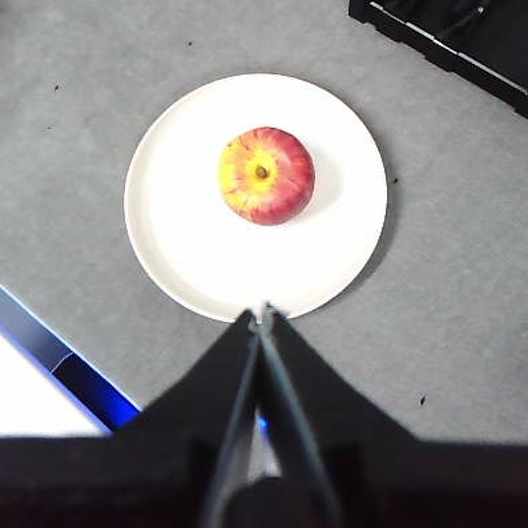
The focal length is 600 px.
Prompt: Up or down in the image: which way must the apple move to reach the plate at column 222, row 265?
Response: down

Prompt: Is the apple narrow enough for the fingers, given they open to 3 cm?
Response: No.

